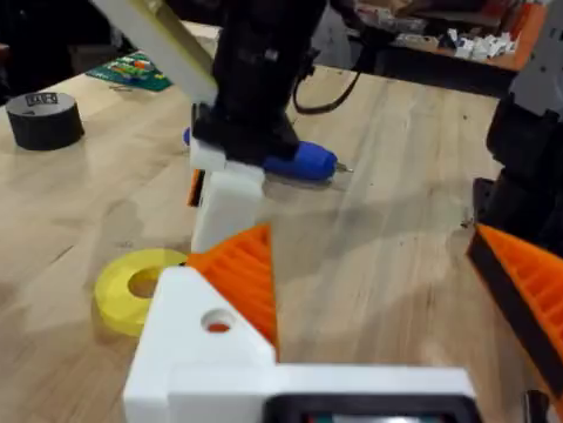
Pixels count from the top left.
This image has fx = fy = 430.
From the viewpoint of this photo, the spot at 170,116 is 26.7 inches away.
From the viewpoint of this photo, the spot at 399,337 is 14.2 inches away.
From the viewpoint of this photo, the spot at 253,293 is 6.1 inches away.
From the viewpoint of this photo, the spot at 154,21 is 9.4 inches away.
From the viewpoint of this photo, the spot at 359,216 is 19.7 inches away.
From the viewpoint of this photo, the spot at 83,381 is 11.8 inches away.
